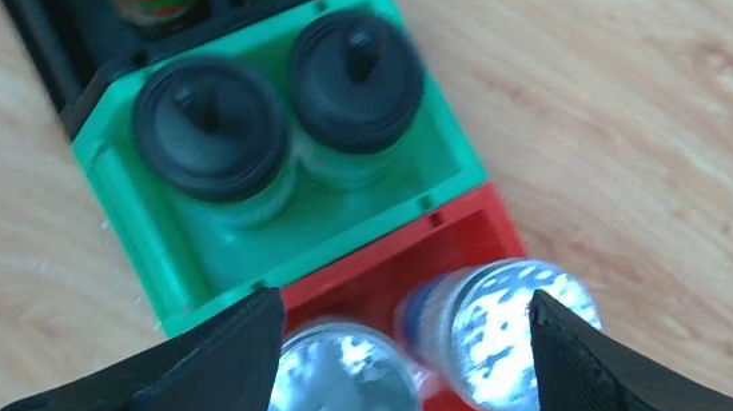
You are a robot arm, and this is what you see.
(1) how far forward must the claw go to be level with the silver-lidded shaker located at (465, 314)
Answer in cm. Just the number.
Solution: 2.7
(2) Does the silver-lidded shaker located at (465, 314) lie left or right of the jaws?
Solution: right
